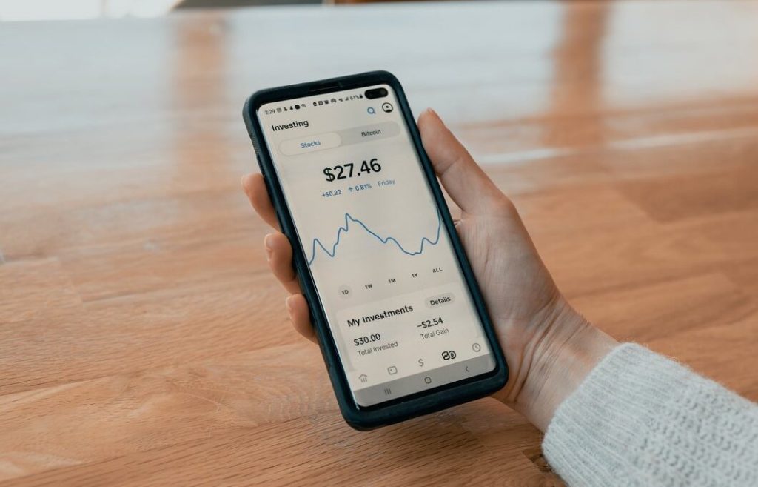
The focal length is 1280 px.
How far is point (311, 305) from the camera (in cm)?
54.2
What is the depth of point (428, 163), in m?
0.588
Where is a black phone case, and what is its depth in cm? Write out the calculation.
Position in the image: (309, 290)
Edge pixels: (297, 87), (428, 411)
Size in pixels = √((428 - 297)² + (411 - 87)²) = 349 px
Real size ≈ 14.9 cm
Distance = focal length × real size / size in pixels = 1280 × 14.9 / 349 = 54.6 cm
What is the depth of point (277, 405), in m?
0.548
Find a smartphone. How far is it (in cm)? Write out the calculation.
Position in the image: (374, 247)
Edge pixels: (310, 84), (437, 408)
Size in pixels = √((437 - 310)² + (408 - 84)²) = 348 px
Real size ≈ 15.3 cm
Distance = focal length × real size / size in pixels = 1280 × 15.3 / 348 = 56.3 cm
